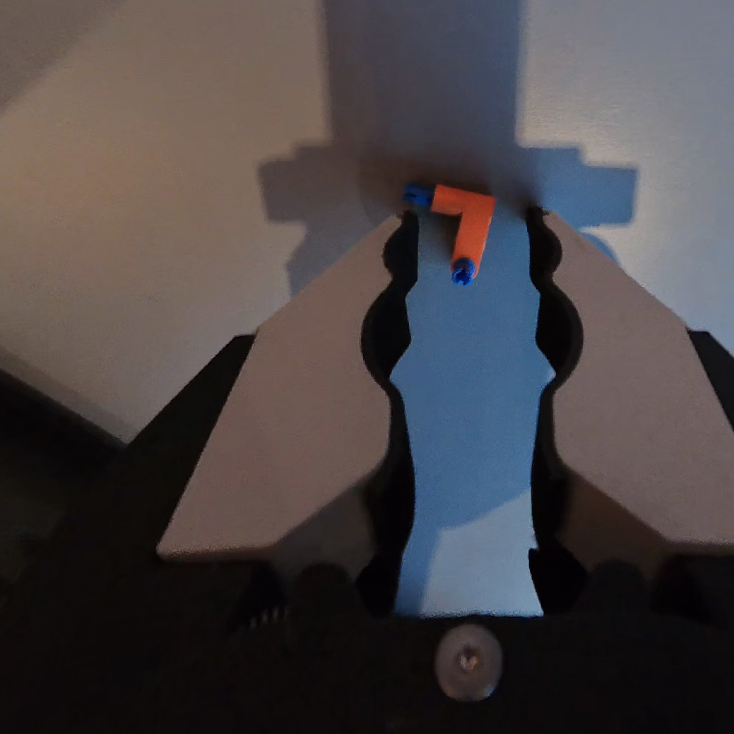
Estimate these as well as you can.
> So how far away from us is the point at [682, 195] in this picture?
Seen from the camera, the point at [682, 195] lies at a depth of 13.2 cm.
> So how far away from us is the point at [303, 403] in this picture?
Seen from the camera, the point at [303, 403] lies at a depth of 8.7 cm.
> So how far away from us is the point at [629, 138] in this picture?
Seen from the camera, the point at [629, 138] lies at a depth of 12.8 cm.
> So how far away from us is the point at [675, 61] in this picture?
Seen from the camera, the point at [675, 61] lies at a depth of 11.6 cm.
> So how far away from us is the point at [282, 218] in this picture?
Seen from the camera, the point at [282, 218] lies at a depth of 16.1 cm.
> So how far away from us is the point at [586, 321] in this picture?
Seen from the camera, the point at [586, 321] lies at a depth of 9.1 cm.
